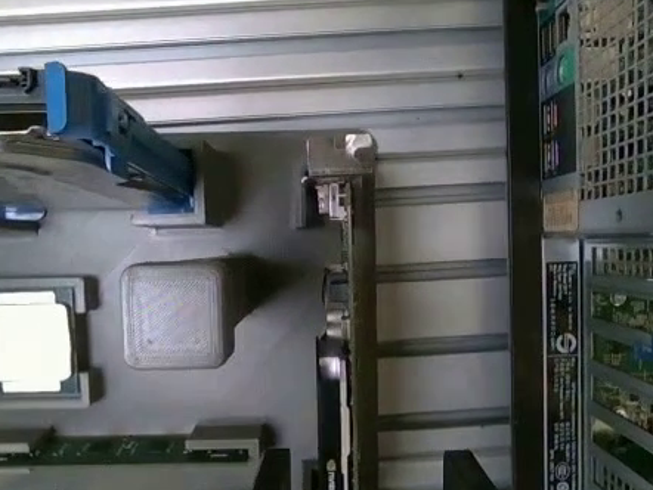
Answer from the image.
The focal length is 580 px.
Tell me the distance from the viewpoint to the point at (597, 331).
About 27.2 centimetres
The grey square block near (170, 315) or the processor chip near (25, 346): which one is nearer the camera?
The grey square block
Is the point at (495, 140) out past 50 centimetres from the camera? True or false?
False
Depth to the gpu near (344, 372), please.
About 21.9 centimetres
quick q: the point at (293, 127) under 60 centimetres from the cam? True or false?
True
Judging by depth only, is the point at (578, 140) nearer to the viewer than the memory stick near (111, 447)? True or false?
True
